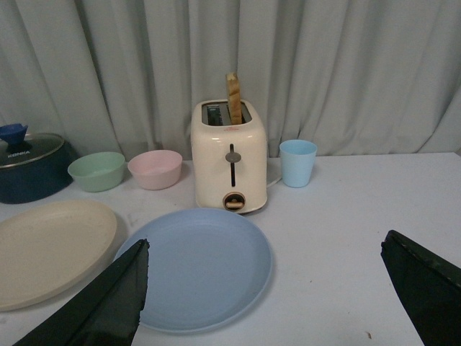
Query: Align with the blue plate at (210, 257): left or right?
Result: left
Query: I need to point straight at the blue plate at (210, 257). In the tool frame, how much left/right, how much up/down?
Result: left 0.040 metres and down 0.258 metres
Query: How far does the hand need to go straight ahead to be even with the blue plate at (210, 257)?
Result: approx. 0.243 metres
